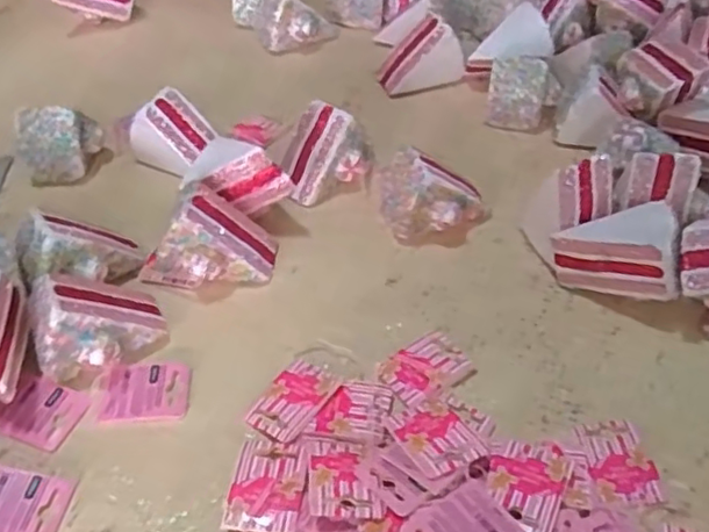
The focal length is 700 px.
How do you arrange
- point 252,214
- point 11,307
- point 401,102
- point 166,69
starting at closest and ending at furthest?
point 11,307, point 252,214, point 401,102, point 166,69

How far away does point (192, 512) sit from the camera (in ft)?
1.434

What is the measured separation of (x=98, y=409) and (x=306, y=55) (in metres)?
0.530

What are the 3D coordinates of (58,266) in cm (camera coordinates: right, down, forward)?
(-22.4, 0.1, 53.2)

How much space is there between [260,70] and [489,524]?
61.4 centimetres

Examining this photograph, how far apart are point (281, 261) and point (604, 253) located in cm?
26.0

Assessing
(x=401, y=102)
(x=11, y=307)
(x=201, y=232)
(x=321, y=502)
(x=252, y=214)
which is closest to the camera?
(x=321, y=502)

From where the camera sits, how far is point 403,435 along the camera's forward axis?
0.454 meters

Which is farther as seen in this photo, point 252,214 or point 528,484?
point 252,214

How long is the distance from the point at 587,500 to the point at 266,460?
204 millimetres

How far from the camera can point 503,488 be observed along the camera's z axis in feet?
1.399

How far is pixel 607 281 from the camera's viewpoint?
1.752ft

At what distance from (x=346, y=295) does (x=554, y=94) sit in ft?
1.092

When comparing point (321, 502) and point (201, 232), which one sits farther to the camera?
point (201, 232)

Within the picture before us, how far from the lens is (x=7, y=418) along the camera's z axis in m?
0.486

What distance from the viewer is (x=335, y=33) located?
87.0 cm

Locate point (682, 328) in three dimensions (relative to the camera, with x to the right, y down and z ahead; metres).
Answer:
(0.258, 0.049, 0.542)

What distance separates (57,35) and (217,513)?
71.1cm

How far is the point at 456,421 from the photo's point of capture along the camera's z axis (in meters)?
0.465

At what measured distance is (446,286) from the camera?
572 millimetres

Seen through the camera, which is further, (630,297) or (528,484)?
(630,297)

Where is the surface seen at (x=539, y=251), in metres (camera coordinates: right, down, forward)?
(0.159, -0.012, 0.596)

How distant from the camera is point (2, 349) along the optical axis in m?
0.469
